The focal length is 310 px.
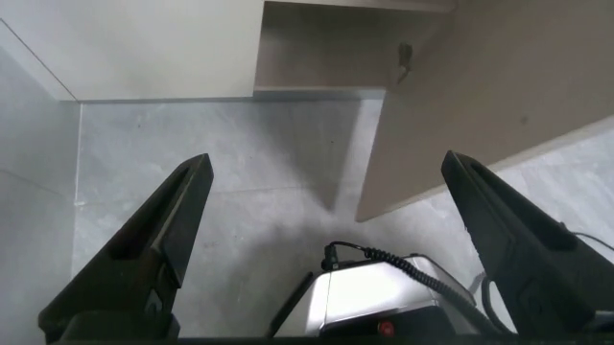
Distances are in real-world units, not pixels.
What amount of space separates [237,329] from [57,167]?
0.504m

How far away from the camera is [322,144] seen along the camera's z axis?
2.904ft

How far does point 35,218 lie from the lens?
0.559 meters

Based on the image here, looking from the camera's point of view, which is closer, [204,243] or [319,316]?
[319,316]

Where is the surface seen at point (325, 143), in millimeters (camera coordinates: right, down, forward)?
(56, -92, 888)

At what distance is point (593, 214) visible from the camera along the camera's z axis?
1.053m

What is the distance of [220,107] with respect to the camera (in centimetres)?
84.0

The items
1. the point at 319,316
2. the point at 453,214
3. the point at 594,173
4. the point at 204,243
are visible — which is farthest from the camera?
the point at 594,173

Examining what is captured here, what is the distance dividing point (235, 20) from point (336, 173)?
0.472m

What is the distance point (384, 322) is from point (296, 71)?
23.04 inches

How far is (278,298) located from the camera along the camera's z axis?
72.8 centimetres

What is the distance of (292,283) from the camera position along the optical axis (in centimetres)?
74.6

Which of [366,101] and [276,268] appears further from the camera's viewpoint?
[366,101]

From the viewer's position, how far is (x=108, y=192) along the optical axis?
0.711 m

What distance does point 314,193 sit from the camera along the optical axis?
2.735 ft

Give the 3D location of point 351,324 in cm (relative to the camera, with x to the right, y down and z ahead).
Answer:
(7.8, 25.2, 53.0)

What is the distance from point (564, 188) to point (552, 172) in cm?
6.8

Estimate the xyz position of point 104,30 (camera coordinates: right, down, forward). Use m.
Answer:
(-0.317, -0.229, 0.491)

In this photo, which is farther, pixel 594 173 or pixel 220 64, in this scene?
pixel 594 173

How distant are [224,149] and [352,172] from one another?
34.9 cm

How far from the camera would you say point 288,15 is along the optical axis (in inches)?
32.12

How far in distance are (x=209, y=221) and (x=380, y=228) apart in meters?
0.440

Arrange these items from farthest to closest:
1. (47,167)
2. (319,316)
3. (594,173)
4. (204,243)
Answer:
(594,173), (204,243), (47,167), (319,316)
